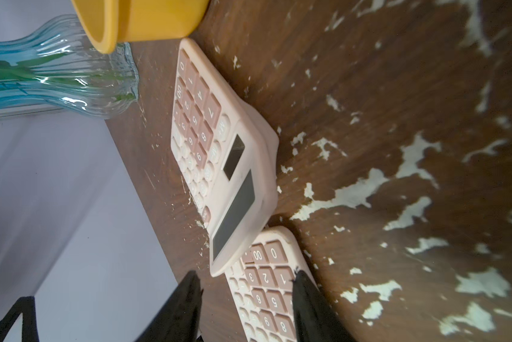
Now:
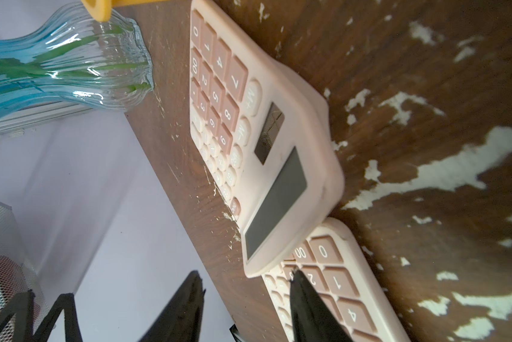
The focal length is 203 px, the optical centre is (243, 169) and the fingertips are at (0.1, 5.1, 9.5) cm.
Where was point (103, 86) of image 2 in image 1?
[89, 94]
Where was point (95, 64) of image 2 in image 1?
[84, 75]
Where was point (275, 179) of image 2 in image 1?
[236, 193]
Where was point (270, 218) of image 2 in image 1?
[231, 225]
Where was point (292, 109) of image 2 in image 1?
[250, 142]
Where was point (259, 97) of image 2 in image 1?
[228, 128]
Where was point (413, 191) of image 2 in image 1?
[333, 207]
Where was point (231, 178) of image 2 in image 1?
[203, 189]
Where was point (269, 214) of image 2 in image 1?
[230, 221]
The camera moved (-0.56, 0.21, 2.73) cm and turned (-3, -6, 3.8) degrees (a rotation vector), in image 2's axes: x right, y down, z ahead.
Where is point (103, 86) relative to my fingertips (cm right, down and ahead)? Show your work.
In image 1: (89, 94)
Lens distortion: small
With the camera's turn undone = (89, 94) rotated by (3, 6, -3.8) degrees = (113, 97)
Parallax in y = 97 − 86 = 11 px
Pixels from centre = 97 − 169 = -72 px
Depth = (focal length × move down − pixels from centre × move ahead) ÷ parallax = (203 × 0.21 − (-72) × 2.73) ÷ 11 = (42.63 − (-196.56)) ÷ 11 = 239.19 ÷ 11 = 21.7 cm
Right of the camera ≈ -15.0 cm
Down from the camera ≈ -8.4 cm
Offset = (right, down, depth) − fingertips = (-15.0, -8.4, 21.7) − (0.1, 5.1, 9.5) = (-15.1, -13.5, 12.2) cm
Between the fingers? no
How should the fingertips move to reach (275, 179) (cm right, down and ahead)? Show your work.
In image 1: (236, 193)
Lens distortion: small
With the camera's turn undone = (236, 193) rotated by (3, 6, -3.8) degrees = (259, 182)
Parallax in x = 259 − 275 = -16 px
Pixels from centre = 259 − 243 = 16 px
Depth = (focal length × move right − pixels from centre × move ahead) ÷ parallax = (203 × (-0.56) − 16 × 2.73) ÷ (-16) = (-113.68 − 43.68) ÷ (-16) = -157.36 ÷ (-16) = 9.8 cm
Right of the camera = (x − centre x) × depth ÷ focal length = (275 − 243) × 9.8 ÷ 203 = 1.5 cm
Down from the camera = (y − centre y) × depth ÷ focal length = (179 − 169) × 9.8 ÷ 203 = 0.5 cm
Offset = (right, down, depth) − fingertips = (1.5, 0.5, 9.8) − (0.1, 5.1, 9.5) = (1.4, -4.6, 0.3) cm
Between the fingers? no
